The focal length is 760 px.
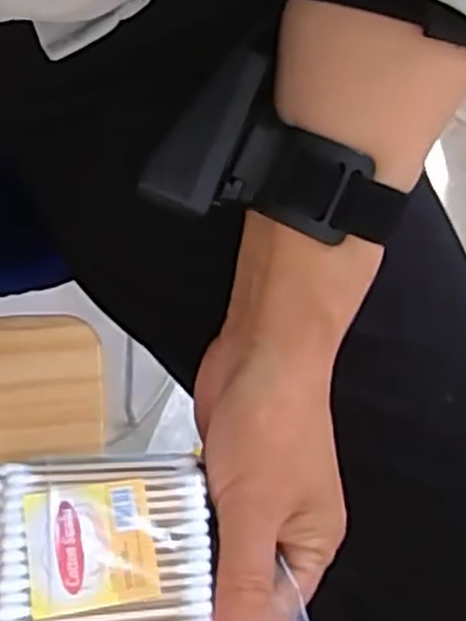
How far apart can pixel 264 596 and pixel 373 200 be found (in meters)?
0.146

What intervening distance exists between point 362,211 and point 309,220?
0.86 inches

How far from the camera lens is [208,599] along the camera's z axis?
27.7cm

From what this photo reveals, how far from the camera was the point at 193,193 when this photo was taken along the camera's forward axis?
0.291 meters

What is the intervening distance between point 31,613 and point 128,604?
0.032 m

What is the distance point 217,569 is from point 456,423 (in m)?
0.137

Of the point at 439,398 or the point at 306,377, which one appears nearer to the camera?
the point at 306,377

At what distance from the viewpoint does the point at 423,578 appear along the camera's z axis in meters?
0.367

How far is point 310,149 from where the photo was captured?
27.6cm

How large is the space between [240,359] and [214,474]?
42mm

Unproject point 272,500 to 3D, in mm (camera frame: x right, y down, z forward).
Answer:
(13, 65, 276)

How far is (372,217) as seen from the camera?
0.288 metres

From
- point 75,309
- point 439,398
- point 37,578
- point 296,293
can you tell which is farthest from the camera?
point 75,309

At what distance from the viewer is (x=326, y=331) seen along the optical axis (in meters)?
0.292

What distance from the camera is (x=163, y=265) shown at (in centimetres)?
39.0

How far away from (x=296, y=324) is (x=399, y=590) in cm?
15.6

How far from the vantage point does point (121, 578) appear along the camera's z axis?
269mm

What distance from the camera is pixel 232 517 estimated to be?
0.918ft

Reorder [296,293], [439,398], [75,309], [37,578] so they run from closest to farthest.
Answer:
[37,578]
[296,293]
[439,398]
[75,309]

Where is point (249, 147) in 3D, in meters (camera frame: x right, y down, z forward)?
(0.006, -0.064, 0.296)

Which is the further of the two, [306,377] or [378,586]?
[378,586]

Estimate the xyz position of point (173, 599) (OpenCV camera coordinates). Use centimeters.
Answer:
(-2.1, 9.7, 27.3)

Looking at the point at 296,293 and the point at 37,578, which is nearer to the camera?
the point at 37,578
